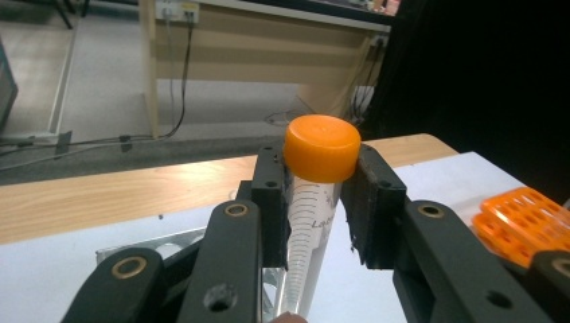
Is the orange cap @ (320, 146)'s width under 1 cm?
nope
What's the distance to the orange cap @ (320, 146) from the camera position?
Around 8.7 cm.
